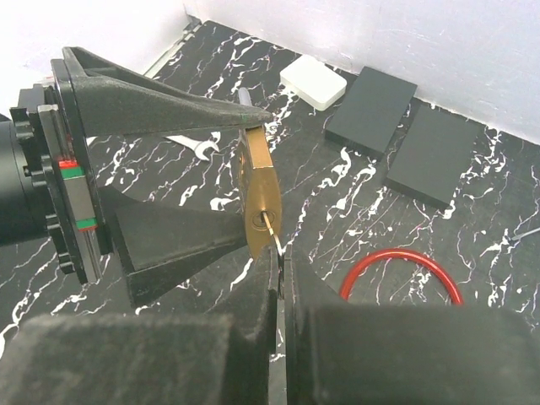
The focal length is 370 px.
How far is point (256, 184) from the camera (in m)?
0.156
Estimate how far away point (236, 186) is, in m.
0.574
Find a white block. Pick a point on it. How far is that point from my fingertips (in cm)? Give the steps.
Where the fingertips would meet: pixel (269, 249), depth ≈ 14.9 cm
White block: pixel (309, 78), depth ≈ 64.3 cm
Ahead = object depth - fingertip depth = 64.3 - 14.9 = 49.4 cm
Right of the fingertips ≈ 4.5 cm
Down from the fingertips ≈ -24.3 cm
Straight-line distance = sqrt(ahead^2 + right^2 + down^2) = sqrt(49.4^2 + 4.5^2 + (-24.3)^2) = 55.2 cm
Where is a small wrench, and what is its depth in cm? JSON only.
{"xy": [197, 145], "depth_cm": 60.4}
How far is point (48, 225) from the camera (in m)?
0.153
